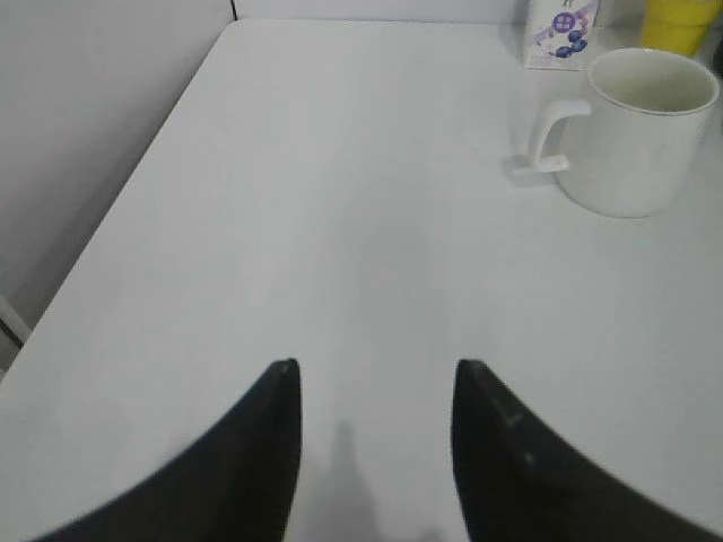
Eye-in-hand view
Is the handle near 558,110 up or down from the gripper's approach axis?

up

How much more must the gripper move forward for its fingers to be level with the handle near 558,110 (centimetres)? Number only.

28.8

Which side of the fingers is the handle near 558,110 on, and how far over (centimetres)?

right 13.0

